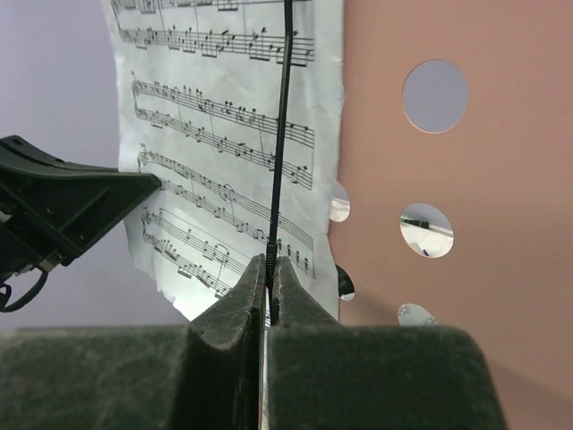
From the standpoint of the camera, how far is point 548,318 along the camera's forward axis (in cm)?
9.2

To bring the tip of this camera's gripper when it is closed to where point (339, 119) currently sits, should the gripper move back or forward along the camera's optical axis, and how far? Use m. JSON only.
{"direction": "back", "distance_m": 0.018}

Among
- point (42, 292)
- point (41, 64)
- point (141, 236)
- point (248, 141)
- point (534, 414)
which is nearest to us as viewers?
point (534, 414)

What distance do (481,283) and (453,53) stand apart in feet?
0.219

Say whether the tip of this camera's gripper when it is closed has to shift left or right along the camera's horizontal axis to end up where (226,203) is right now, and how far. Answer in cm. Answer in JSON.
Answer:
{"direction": "left", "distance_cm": 3.3}

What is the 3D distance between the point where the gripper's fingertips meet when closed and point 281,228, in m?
0.039

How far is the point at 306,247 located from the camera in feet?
0.569

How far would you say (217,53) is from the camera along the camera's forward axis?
0.569ft

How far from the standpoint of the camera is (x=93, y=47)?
657mm

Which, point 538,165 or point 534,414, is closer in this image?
point 538,165

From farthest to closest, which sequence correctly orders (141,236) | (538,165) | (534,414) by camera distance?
(141,236) → (534,414) → (538,165)

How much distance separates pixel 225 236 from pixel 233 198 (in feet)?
0.118

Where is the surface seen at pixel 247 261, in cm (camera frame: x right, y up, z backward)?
(-2.7, -2.8, -22.9)

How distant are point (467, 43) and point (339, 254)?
0.094 meters

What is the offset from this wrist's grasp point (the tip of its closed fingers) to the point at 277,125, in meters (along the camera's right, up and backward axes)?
(0.000, 0.062, -0.013)

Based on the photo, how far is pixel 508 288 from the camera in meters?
0.099

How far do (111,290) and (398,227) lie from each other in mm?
815

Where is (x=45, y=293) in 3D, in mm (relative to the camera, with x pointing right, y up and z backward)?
(-498, -155, -707)

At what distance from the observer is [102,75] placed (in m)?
0.677

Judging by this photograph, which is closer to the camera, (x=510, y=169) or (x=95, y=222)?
(x=510, y=169)

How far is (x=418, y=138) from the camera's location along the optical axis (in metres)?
0.107

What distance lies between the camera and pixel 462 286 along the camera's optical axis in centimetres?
11.1

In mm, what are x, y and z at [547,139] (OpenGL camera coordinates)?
(60, 18, -81)

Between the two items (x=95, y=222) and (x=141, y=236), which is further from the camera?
(x=141, y=236)

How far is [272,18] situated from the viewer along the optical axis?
5.50 inches

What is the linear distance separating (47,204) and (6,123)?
482 mm

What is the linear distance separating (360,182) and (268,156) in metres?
0.060
